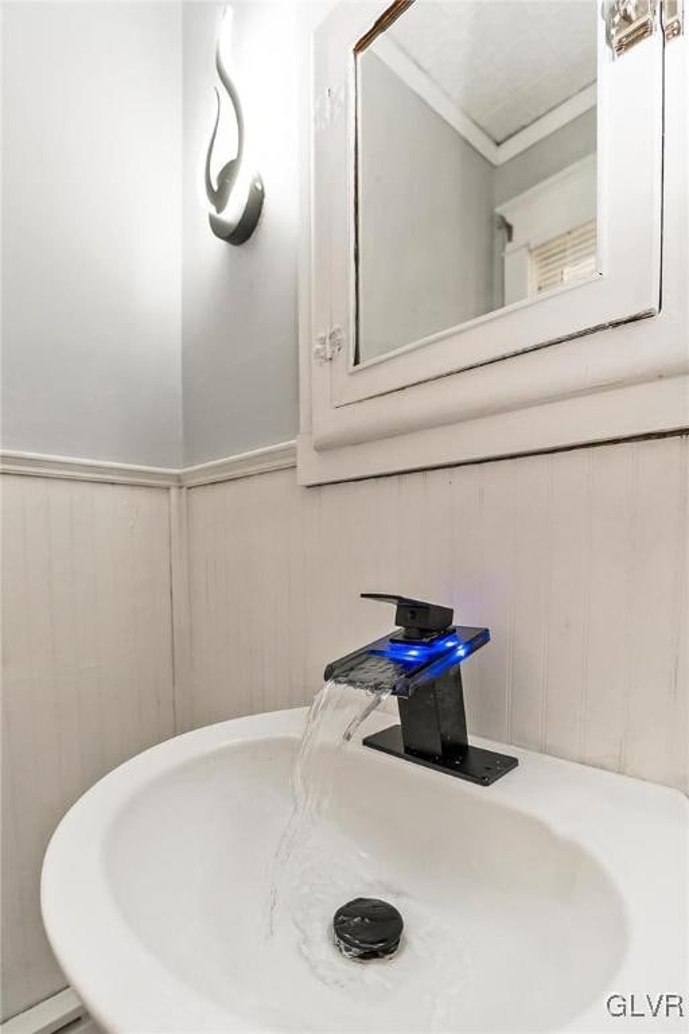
> Measure the width of the black waterfall faucet from the image.
I'd estimate 14.6 cm.
> What does the black drain cover measure across?
Roughly 5.3 cm.
> How long is the wall sconce at (233, 173)?
I'd put the wall sconce at (233, 173) at 35.4 cm.
> The wall sconce at (233, 173) and the black drain cover: which of them is farther from the lens?
That would be the wall sconce.
> Distance from the black waterfall faucet at (424, 690) to the wall sconce at (233, 173)?
About 84.8 cm.
